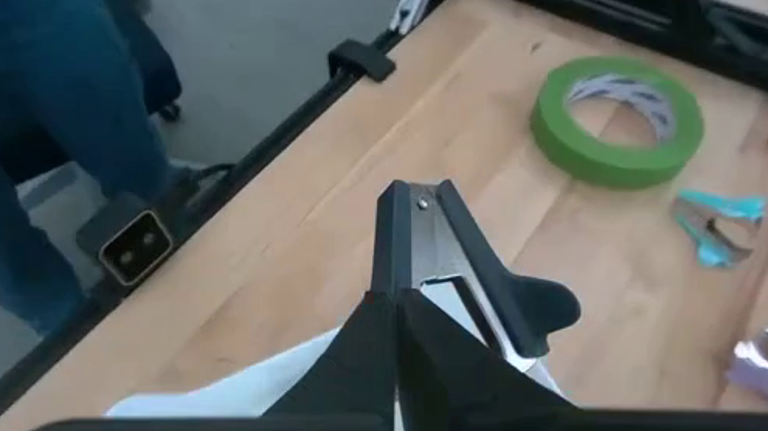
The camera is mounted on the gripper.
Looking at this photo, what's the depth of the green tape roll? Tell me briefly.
Estimated at 354 millimetres.
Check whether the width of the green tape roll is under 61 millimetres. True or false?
false
